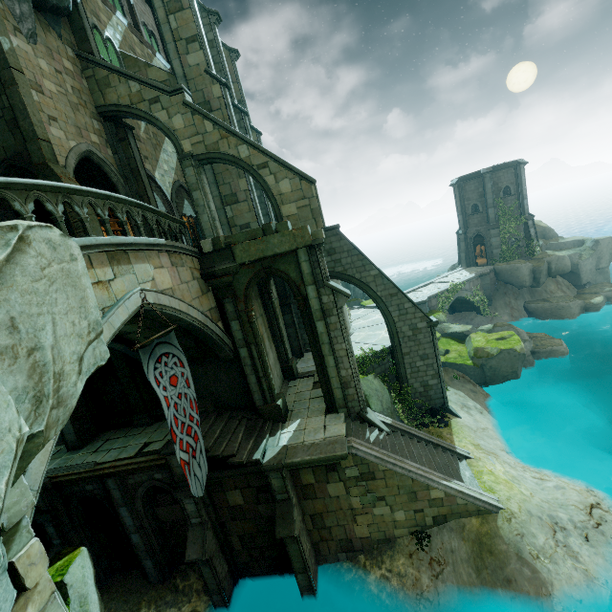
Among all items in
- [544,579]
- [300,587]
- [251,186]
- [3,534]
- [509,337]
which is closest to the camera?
[3,534]

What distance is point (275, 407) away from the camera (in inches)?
512

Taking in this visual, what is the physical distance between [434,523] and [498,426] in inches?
331

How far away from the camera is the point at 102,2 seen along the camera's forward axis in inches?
689

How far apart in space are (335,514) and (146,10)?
3615 cm

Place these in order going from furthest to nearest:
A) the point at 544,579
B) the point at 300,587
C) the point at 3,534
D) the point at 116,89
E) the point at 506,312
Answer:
1. the point at 506,312
2. the point at 116,89
3. the point at 300,587
4. the point at 544,579
5. the point at 3,534

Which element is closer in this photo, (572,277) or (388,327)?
(388,327)

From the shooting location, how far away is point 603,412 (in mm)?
20031

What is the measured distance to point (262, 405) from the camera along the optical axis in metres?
13.1

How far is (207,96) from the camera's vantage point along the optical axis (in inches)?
716

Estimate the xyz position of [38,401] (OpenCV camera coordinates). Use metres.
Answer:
(-2.36, 0.84, 2.71)

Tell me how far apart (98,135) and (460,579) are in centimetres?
2346

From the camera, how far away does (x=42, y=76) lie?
40.0 feet

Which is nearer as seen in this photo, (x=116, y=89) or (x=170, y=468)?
(x=170, y=468)

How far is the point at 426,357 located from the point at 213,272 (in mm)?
11604

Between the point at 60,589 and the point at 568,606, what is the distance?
44.1 feet

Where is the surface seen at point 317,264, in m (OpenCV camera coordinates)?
(0.46, -1.59, 11.71)

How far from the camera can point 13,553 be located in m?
3.51

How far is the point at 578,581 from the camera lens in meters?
9.56

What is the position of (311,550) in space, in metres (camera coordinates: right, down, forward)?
(0.20, 9.33, 11.68)

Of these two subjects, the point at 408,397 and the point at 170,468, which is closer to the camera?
the point at 170,468

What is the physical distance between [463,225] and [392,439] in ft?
96.2

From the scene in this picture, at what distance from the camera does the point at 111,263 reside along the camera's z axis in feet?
24.5
